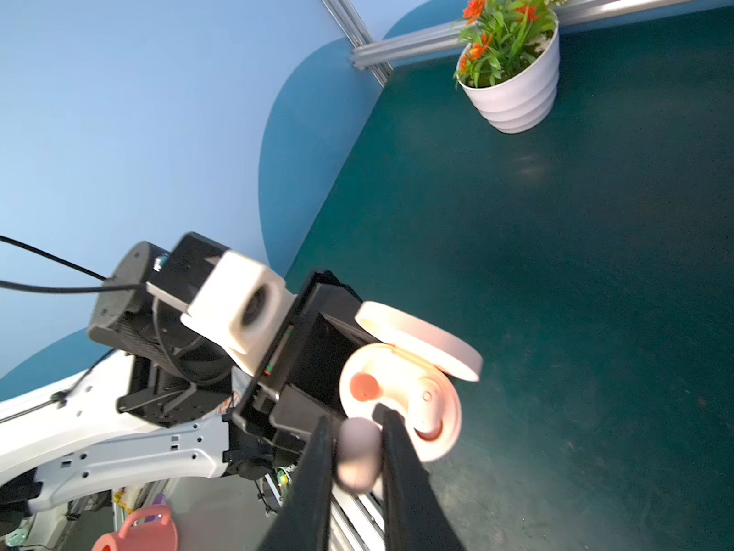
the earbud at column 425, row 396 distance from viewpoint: 14.0 centimeters.
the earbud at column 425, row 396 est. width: 1.5 centimeters.
